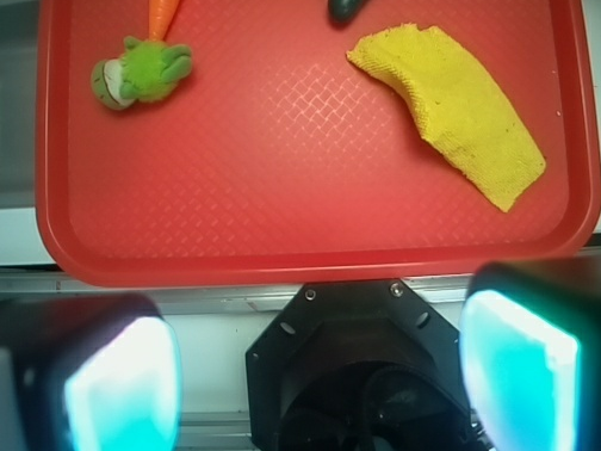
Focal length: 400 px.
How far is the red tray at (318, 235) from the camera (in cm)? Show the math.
Physical size ≈ 39.5 cm
Edge pixels: (38, 88), (590, 88)
Size in the image = 590 − 38 = 552 px
Depth = focal length × physical size / size in the image = 400 × 39.5 / 552 = 28.6 cm
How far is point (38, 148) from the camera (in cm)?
26.3
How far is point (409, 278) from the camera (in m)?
0.276
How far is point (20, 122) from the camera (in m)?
0.285
